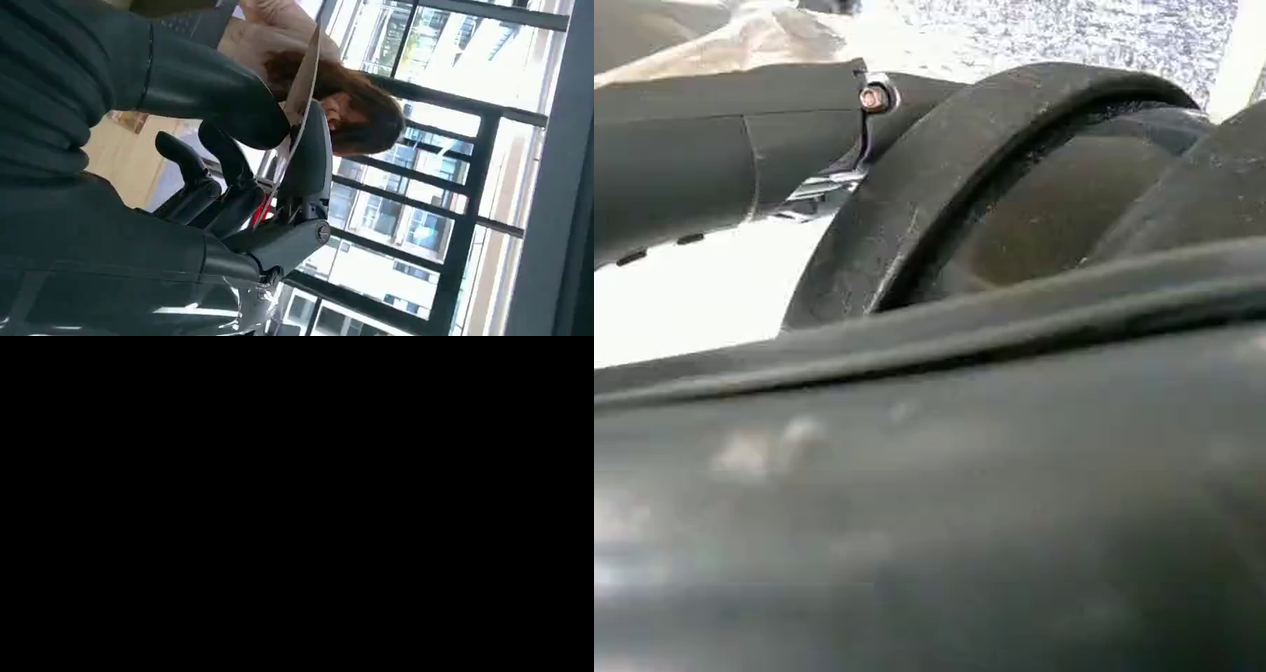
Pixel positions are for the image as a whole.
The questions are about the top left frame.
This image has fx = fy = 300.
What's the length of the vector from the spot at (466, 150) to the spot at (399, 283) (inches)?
Around 60.8 in.

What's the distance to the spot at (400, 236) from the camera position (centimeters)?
I'd estimate 320.6 cm.

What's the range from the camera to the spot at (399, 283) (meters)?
Around 3.100 m.

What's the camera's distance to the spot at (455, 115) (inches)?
Approximately 127.1 in.

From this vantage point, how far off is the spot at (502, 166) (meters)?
The camera is 3.136 m from the spot at (502, 166).

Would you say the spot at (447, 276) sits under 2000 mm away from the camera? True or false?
false

